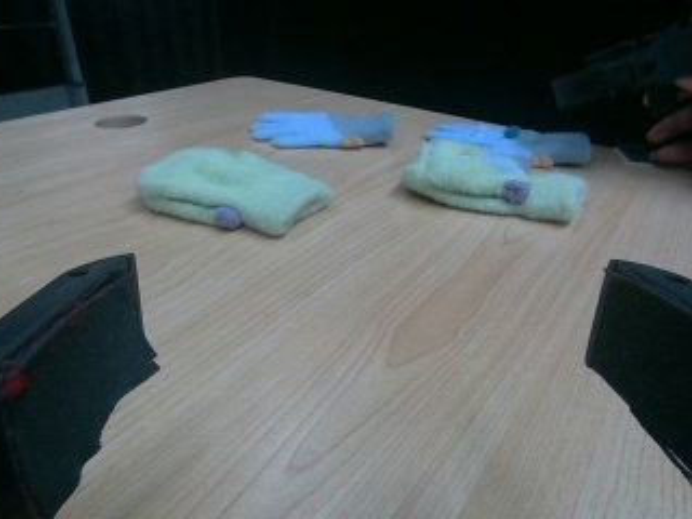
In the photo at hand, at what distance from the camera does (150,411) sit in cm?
16.1

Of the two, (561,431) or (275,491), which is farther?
(561,431)

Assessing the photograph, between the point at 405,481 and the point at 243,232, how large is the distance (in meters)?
0.17

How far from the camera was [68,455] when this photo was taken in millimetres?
66

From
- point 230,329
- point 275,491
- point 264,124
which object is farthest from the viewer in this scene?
point 264,124

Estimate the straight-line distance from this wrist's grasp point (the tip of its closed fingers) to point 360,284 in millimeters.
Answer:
123

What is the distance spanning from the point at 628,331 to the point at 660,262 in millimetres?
226

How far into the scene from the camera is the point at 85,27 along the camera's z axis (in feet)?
4.95

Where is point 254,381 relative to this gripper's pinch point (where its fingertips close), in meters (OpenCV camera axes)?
(-0.039, 0.039, 0.063)

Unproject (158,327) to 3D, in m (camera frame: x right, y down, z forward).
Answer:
(-0.081, 0.030, 0.199)

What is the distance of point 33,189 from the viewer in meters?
0.32

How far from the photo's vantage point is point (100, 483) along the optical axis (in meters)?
0.14

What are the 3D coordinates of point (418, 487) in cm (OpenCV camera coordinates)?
(2.2, 7.0, 14.5)

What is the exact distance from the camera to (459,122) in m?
0.50

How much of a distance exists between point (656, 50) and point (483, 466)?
1.042ft

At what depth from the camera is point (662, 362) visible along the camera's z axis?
0.08 meters

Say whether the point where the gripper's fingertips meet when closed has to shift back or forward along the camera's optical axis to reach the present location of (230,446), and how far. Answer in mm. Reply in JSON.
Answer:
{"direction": "forward", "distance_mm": 38}

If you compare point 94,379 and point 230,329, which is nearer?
point 94,379

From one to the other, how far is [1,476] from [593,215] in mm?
341

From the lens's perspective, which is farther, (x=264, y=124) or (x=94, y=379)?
(x=264, y=124)

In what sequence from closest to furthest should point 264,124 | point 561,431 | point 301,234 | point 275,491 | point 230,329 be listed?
point 275,491
point 561,431
point 230,329
point 301,234
point 264,124

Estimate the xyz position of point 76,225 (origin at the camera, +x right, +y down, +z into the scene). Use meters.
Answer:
(-0.161, -0.020, 0.272)

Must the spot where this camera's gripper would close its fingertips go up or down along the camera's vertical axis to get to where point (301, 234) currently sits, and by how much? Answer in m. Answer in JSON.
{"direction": "up", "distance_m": 0.022}

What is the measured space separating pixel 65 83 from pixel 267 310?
1715 millimetres

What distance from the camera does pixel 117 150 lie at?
387 mm

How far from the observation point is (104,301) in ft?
0.25

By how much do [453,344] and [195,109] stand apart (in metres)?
0.42
